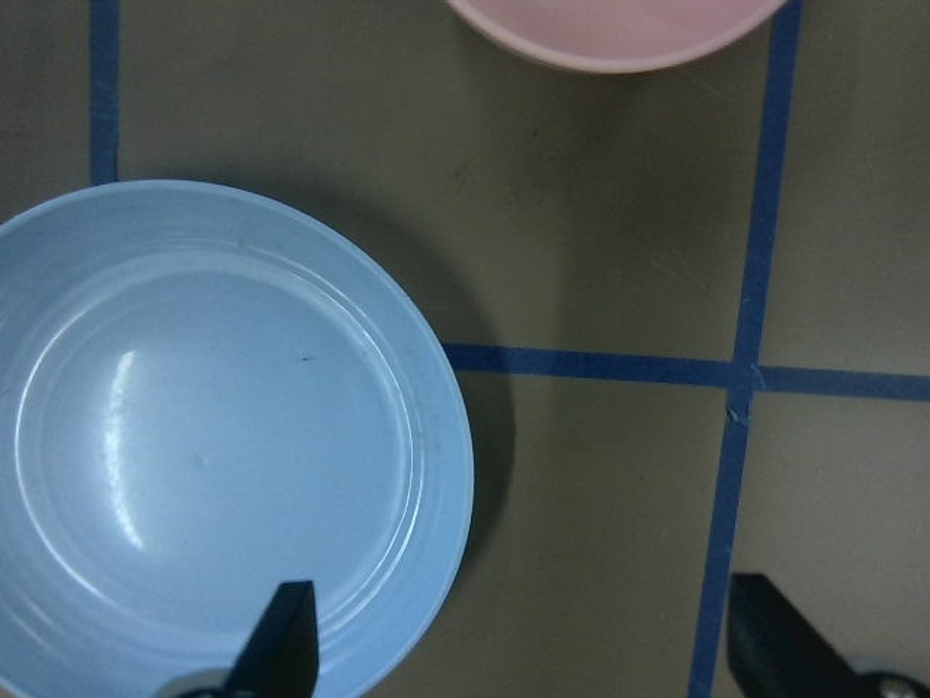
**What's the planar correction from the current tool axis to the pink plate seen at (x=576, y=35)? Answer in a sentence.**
The alignment correction needed for the pink plate seen at (x=576, y=35) in gripper coordinates is 2.3 centimetres to the right and 15.4 centimetres up.

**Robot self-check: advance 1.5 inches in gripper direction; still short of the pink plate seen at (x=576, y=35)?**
Yep.

